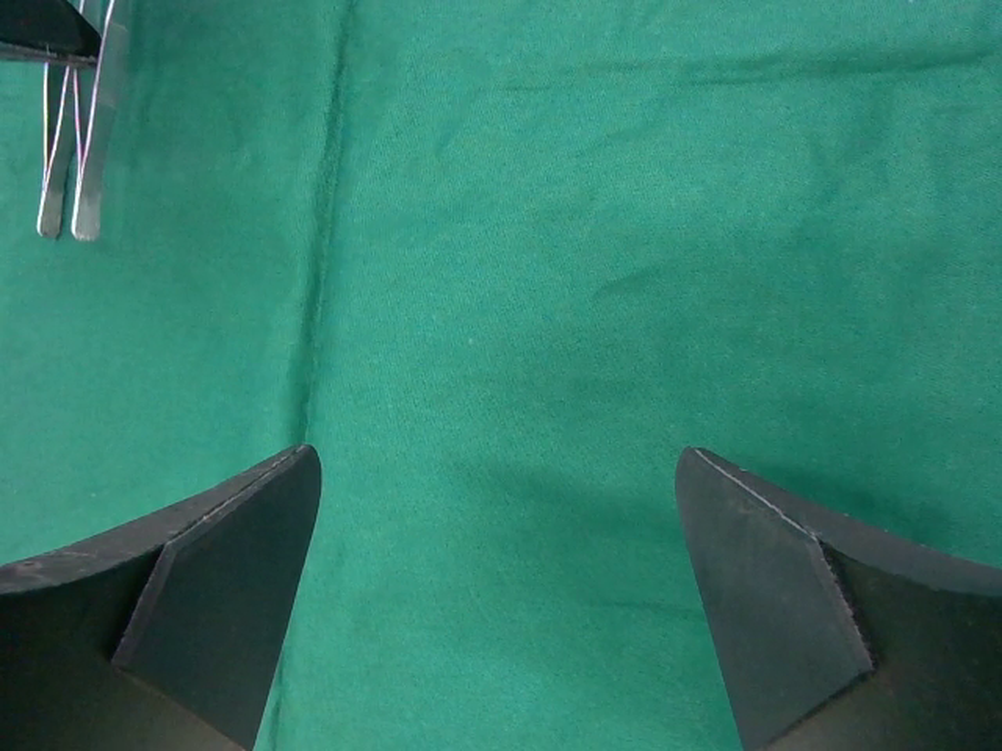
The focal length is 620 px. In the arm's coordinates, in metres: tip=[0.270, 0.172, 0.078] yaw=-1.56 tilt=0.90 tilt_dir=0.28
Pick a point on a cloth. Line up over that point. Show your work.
Cloth: pixel (503, 251)
Where the gripper would land: (556, 422)
Gap right in the image ~ -0.020 m
Gap up in the image ~ 0.063 m
Image right, in the arm's axes = (cos(yaw), sin(yaw)) = (cos(-1.56), sin(-1.56)) = (0.011, -1.000)
Image up, in the arm's axes = (-sin(yaw), cos(yaw)) = (1.000, 0.011)
Move = gap right * image right + gap up * image up = -0.020 * (0.011, -1.000) + 0.063 * (1.000, 0.011) = (0.063, 0.021) m
New position = tip + move = (0.270, 0.172) + (0.063, 0.021) = (0.333, 0.193) m
Distance to move = sqrt(0.063**2 + 0.021**2) = 0.066 m
Lined up to begin with (within 0.02 m)? 0.066 >= 0.02, so no
